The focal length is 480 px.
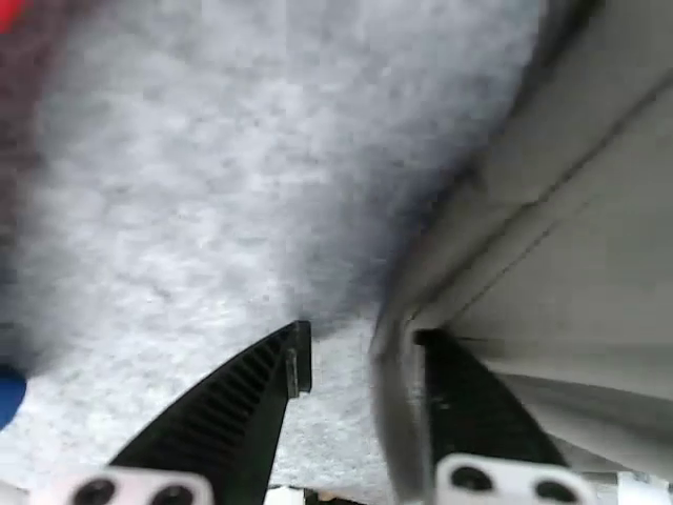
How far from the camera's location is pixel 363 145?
76mm

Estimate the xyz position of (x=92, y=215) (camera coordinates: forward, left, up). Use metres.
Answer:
(0.091, 0.044, 0.006)

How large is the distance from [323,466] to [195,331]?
4.04 inches

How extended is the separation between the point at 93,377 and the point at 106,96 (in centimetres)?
9.8

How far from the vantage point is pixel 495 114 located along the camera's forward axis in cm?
7.3

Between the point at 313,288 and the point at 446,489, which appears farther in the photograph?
the point at 313,288

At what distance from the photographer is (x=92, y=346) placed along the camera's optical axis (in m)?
0.127

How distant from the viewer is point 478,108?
7.1 centimetres

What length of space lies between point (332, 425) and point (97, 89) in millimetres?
129

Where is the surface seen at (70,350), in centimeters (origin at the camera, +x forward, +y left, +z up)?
(12.9, 6.8, -2.7)

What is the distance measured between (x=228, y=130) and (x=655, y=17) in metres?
0.062

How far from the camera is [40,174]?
8.3 cm

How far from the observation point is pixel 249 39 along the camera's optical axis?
0.065 meters

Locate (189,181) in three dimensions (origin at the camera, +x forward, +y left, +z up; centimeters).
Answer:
(8.4, 2.4, 1.2)

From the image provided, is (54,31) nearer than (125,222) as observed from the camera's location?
Yes

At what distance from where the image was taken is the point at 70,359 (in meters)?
0.132

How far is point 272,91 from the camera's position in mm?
71

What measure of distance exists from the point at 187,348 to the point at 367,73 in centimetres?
8.9

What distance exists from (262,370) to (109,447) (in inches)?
4.50

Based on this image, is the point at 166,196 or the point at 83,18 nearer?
the point at 83,18

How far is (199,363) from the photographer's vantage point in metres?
0.133
